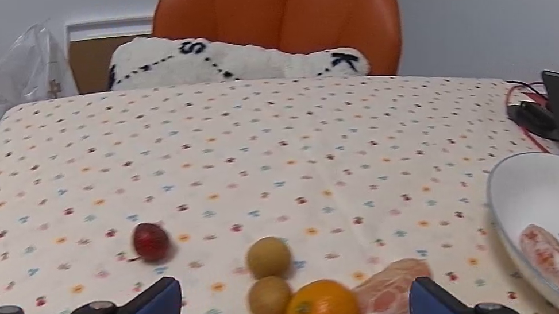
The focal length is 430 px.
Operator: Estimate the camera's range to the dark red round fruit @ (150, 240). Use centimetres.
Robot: Maybe 25.1 cm.
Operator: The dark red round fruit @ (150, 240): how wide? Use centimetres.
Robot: Somewhere near 2.4 cm.
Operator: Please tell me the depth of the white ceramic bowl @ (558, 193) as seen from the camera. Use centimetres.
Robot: Roughly 33.8 cm from the viewpoint.
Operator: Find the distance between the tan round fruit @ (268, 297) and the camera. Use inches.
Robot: About 8.7 in.
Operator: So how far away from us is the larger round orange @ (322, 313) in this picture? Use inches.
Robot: Depth: 8.1 in.
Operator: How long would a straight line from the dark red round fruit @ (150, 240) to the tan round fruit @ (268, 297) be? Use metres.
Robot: ~0.085 m
